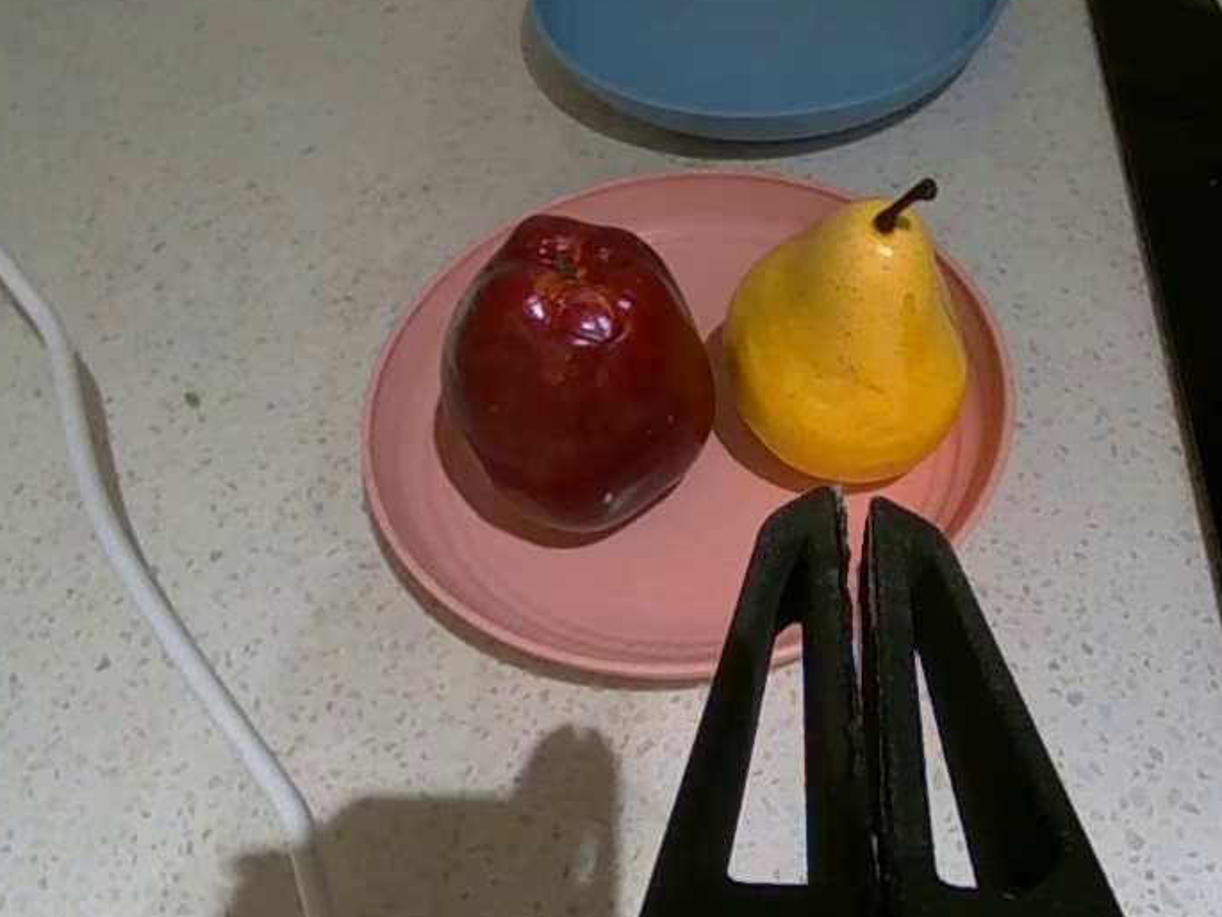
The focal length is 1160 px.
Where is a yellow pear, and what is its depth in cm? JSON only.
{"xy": [837, 334], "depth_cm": 29.8}
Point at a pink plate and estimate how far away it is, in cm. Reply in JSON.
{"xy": [607, 605], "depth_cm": 32.9}
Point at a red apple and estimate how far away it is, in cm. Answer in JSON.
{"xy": [575, 355], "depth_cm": 28.2}
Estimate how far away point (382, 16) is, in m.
0.501
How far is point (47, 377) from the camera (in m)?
0.393
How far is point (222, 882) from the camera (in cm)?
29.7
